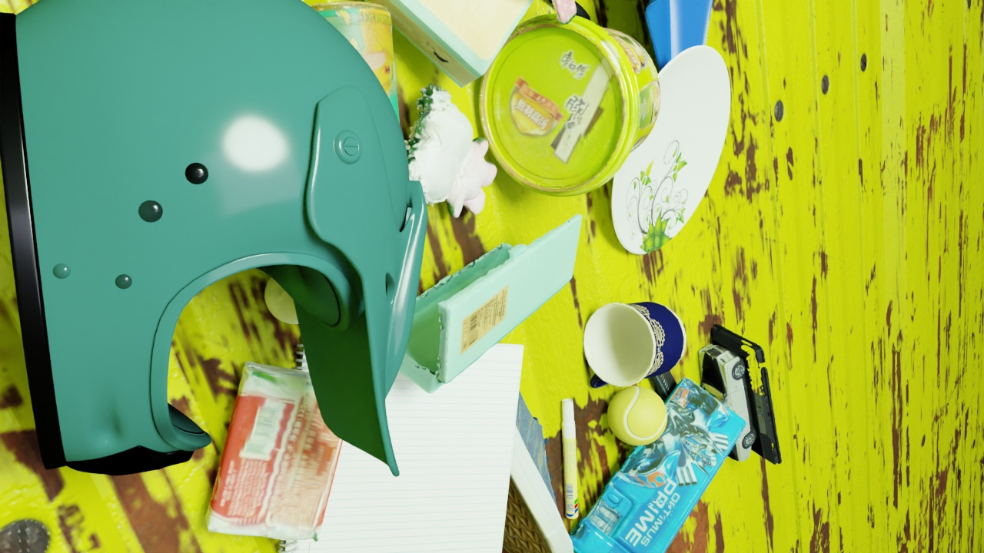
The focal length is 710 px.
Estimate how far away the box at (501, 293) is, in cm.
54.7
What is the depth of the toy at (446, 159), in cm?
57.1
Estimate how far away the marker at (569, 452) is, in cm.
74.9
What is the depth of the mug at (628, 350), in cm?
76.2
